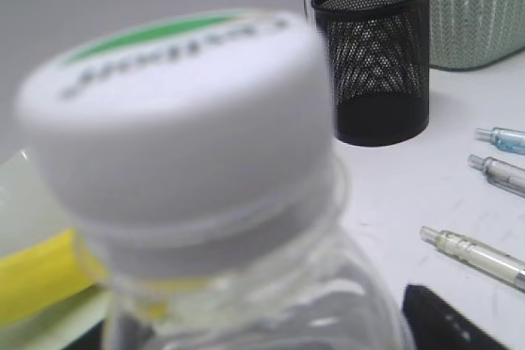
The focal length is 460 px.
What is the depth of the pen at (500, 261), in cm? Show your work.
Physical size ≈ 1.2 cm
Edges: (494, 275), (505, 253)
Apparent size = sqrt((505 - 494)^2 + (275 - 253)^2) = 25 px
Depth = focal length * physical size / apparent size = 460 * 1.2 / 25 = 22.1 cm
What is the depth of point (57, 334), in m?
0.253
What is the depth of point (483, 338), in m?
0.090
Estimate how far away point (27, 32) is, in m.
0.387
